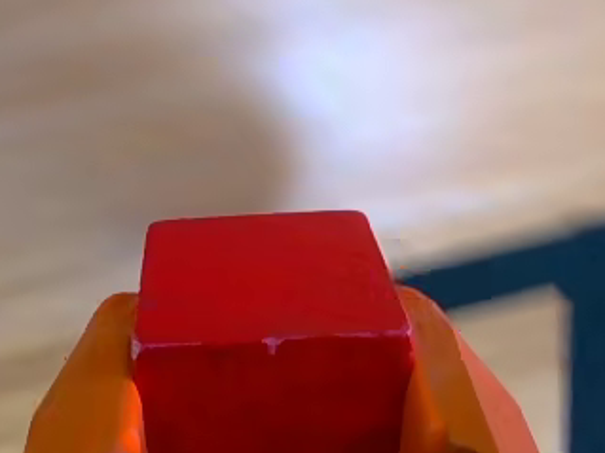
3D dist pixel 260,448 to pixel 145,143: 86 millimetres
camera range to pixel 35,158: 170 millimetres
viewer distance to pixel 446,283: 207 millimetres
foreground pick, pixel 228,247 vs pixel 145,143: pixel 228,247
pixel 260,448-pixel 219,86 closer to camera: pixel 260,448
